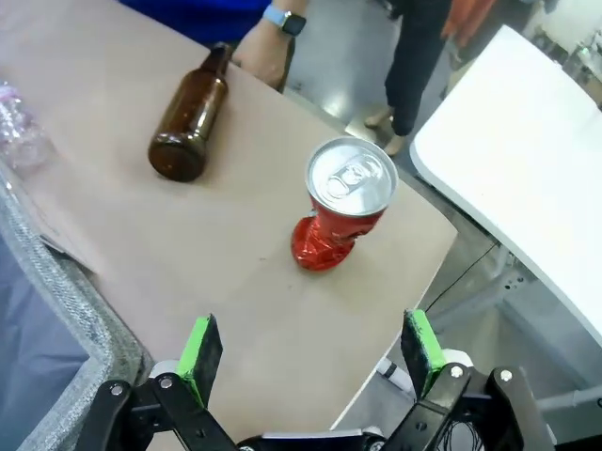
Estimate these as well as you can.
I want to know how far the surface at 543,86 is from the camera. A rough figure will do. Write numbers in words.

Seven hundred thirty-six millimetres

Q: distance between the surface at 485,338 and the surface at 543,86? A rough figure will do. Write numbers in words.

One thousand twenty-two millimetres

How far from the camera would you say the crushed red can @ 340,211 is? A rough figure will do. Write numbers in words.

One hundred seventy-nine millimetres

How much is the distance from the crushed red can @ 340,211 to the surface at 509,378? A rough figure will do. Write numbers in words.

One hundred eighteen millimetres

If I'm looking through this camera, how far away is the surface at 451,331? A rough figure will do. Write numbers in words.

One thousand two hundred forty-seven millimetres

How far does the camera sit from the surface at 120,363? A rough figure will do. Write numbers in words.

One hundred sixty millimetres

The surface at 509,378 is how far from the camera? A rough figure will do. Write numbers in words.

Eighty-six millimetres

